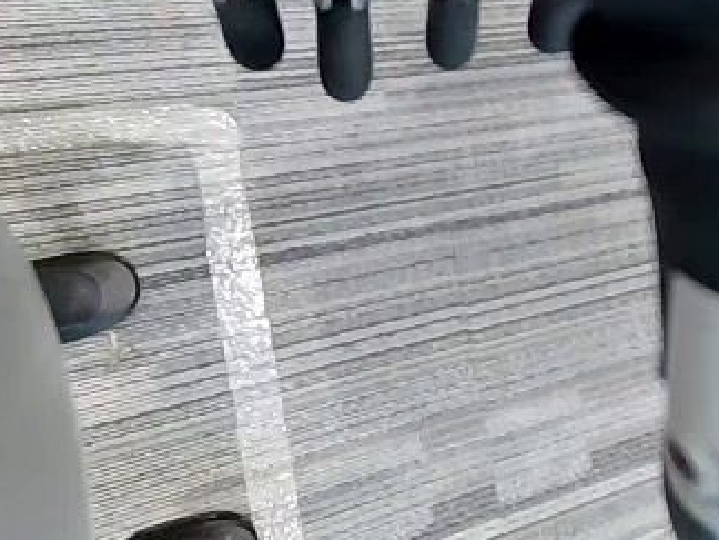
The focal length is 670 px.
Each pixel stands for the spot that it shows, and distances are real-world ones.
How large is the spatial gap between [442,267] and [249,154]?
7.89 inches

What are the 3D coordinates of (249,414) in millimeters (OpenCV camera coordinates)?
(-87, 116, 574)

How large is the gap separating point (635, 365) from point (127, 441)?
47.8 cm

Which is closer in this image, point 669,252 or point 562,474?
point 669,252

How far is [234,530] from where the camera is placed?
0.570m

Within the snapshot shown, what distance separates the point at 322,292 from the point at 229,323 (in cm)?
8.0

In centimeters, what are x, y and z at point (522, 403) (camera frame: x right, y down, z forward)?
(15.7, 12.5, 64.3)

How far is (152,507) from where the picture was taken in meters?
0.555

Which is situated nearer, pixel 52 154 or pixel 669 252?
pixel 669 252

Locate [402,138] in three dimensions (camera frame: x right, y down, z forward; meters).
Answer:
(0.041, -0.120, 0.605)

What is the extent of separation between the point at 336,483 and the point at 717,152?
0.573 metres

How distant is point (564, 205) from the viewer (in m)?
0.653

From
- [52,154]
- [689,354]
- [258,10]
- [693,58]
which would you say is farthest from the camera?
[52,154]

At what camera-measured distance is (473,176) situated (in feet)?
2.051

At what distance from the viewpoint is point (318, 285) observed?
0.586 m

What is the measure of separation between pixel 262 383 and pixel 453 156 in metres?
0.263

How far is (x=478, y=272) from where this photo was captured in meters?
0.627

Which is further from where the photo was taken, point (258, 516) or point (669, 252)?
point (258, 516)

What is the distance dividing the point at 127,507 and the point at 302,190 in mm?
279

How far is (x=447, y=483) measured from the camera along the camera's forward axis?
625 millimetres

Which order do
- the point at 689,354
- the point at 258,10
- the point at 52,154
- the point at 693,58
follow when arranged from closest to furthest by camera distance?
the point at 693,58, the point at 689,354, the point at 258,10, the point at 52,154

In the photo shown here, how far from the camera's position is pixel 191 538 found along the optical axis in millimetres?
559

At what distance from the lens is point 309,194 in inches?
22.89
